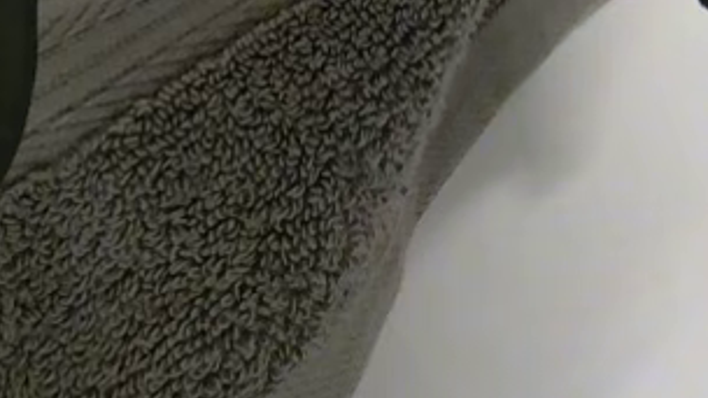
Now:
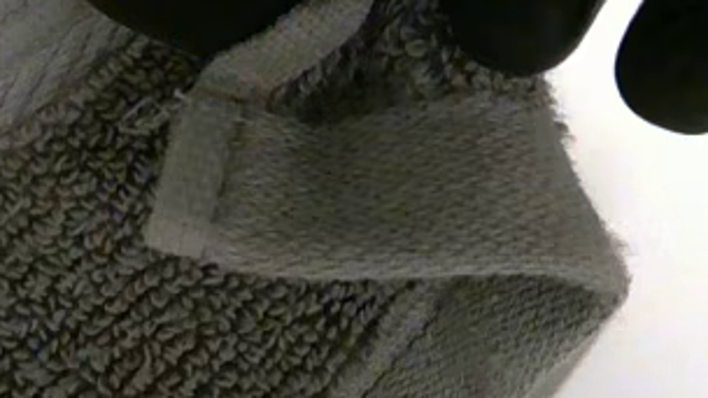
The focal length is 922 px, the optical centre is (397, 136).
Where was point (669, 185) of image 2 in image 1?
out of view
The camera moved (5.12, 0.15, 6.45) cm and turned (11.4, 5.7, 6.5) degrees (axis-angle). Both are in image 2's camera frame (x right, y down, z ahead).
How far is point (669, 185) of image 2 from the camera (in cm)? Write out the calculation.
In image 1: out of view, so can't triangulate
Estimated depth ~ 27.1 cm
